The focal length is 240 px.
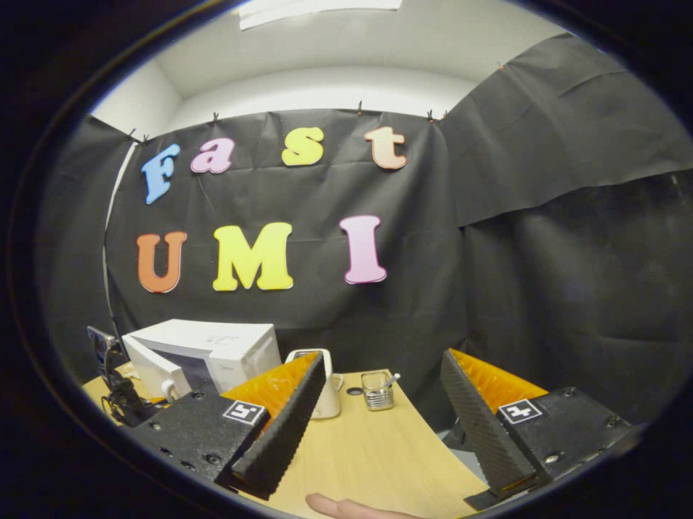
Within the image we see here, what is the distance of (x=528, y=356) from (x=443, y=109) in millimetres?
1583

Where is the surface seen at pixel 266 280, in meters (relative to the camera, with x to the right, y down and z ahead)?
(-0.325, 0.095, 0.898)

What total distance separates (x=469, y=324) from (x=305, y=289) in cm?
71.5

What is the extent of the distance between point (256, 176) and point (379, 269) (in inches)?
28.57

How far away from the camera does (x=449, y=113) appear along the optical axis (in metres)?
0.894

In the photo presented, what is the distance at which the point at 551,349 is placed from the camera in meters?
0.434

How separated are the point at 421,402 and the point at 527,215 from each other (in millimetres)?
1033

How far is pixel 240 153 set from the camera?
93.8cm

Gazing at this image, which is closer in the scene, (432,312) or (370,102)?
(432,312)

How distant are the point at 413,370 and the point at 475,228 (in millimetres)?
745

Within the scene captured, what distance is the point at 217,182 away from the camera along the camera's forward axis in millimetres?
908

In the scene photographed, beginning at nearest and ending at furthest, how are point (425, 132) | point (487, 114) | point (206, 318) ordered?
point (487, 114), point (206, 318), point (425, 132)

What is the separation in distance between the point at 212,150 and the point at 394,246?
1068mm

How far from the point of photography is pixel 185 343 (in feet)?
1.477

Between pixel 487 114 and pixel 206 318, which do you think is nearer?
pixel 487 114

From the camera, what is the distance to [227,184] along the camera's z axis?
915 mm

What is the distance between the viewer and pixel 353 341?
34.65 inches

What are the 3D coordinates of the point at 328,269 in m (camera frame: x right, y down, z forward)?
(-0.073, 0.043, 0.910)

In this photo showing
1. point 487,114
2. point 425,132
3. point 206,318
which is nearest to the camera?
point 487,114

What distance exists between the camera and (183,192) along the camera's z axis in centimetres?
86.8

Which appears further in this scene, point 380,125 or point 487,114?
point 380,125

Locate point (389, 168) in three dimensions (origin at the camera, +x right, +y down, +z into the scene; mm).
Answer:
(186, -475, 970)

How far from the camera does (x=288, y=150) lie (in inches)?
37.75
